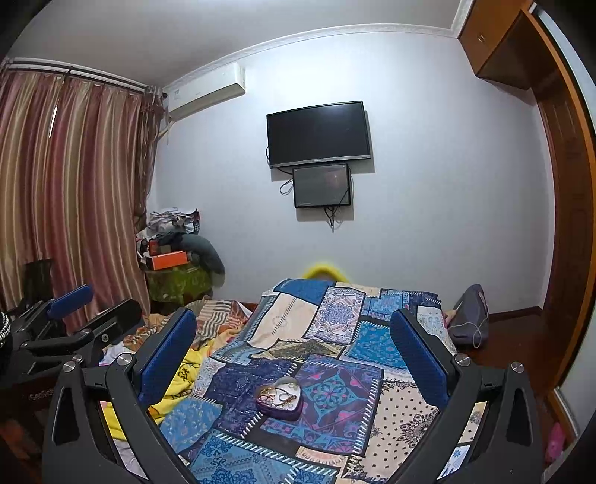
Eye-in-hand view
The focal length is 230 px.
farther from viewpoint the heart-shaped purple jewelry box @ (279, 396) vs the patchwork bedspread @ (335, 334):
the patchwork bedspread
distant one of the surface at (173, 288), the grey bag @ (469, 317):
the surface at (173, 288)
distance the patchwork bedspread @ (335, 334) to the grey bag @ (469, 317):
3.7 feet
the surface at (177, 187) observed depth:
6.6 feet
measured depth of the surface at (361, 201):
5.0 feet
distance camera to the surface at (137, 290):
5.3 feet
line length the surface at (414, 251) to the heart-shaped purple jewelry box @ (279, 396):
4.7 feet
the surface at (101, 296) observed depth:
4.5 feet
